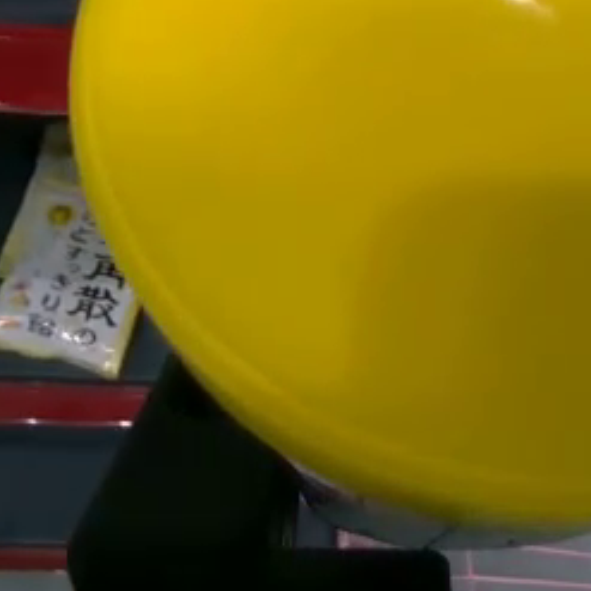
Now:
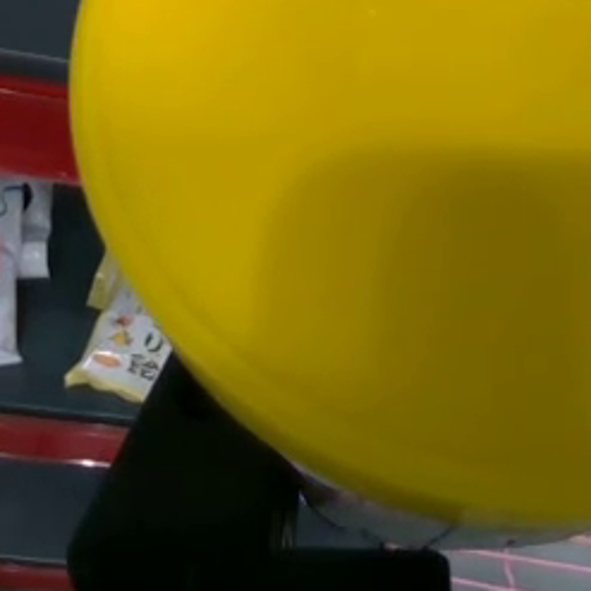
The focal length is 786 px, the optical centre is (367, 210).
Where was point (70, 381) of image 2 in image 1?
out of view
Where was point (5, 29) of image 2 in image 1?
out of view
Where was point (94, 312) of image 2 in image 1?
out of view
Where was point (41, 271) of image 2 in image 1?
out of view
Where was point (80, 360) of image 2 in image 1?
out of view
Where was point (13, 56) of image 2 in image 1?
out of view
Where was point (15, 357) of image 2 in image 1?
out of view
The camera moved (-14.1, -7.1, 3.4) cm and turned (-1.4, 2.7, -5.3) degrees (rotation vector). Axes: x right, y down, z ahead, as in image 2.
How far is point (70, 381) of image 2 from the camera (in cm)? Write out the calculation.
Match in image 1: out of view, so can't triangulate
Depth ≈ 63.3 cm
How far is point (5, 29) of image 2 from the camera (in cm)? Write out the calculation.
Match in image 1: out of view, so can't triangulate
Depth ≈ 29.5 cm
